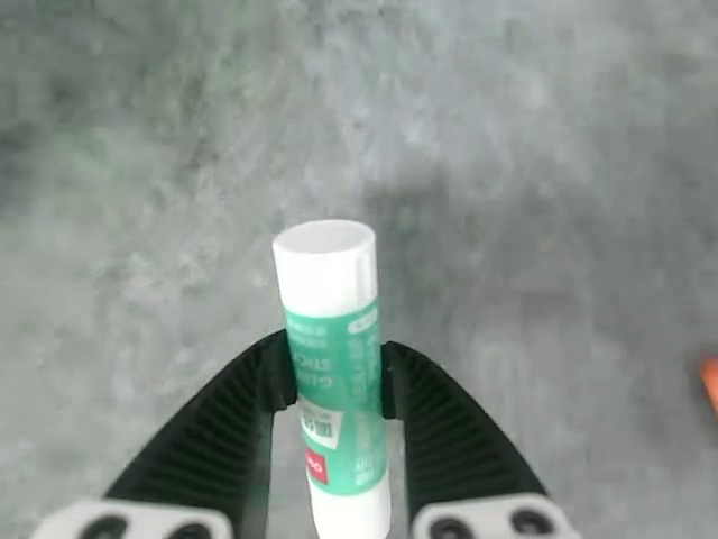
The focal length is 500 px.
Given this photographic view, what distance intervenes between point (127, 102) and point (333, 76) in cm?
4.8

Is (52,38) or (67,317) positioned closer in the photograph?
(52,38)

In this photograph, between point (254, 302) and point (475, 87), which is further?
point (254, 302)

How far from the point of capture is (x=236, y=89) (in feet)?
0.375

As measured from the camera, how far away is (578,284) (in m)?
0.135

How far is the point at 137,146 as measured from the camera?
12.2cm

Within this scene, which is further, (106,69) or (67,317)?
(67,317)

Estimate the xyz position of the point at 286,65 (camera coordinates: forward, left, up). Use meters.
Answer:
(0.111, 0.018, 0.045)

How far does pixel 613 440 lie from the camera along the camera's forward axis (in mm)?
160

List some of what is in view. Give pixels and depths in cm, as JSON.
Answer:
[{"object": "grey table", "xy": [539, 135], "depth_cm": 11.7}, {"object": "glue stick", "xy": [328, 327], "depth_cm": 11.0}]

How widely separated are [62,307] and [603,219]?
148 millimetres

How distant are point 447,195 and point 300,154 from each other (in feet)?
0.122

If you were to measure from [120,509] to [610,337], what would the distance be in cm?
12.6

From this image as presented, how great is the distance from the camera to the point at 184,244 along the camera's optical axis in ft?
0.439

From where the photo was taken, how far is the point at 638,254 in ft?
0.427

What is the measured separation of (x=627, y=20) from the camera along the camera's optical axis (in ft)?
0.343

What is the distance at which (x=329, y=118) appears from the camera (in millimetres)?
117

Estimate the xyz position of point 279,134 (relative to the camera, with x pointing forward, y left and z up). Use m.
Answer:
(0.119, 0.021, 0.032)
